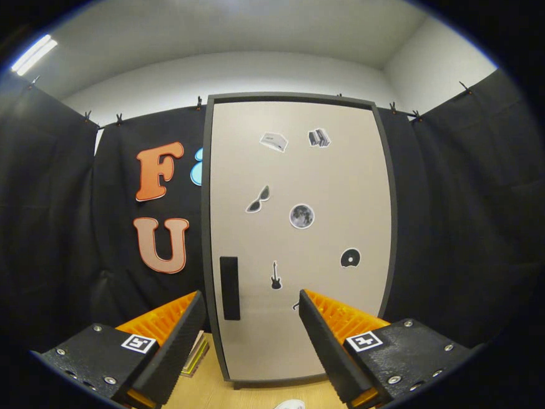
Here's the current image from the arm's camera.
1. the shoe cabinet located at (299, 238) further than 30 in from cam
nope
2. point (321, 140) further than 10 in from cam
yep
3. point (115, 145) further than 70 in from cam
nope
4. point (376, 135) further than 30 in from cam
nope
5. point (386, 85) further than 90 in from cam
nope
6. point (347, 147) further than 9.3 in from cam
yep
